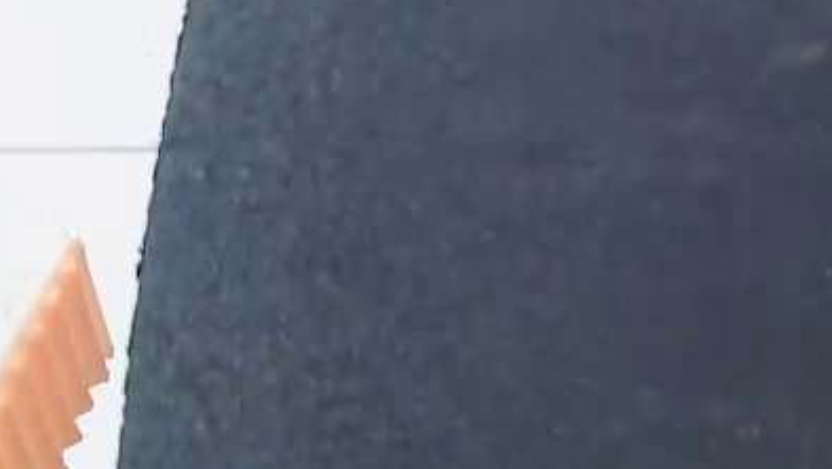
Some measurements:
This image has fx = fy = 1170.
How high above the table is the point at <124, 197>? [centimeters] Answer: 0.0 centimeters
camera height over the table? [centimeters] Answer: 35.0 centimeters
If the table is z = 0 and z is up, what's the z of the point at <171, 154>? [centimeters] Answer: 1.5 centimeters
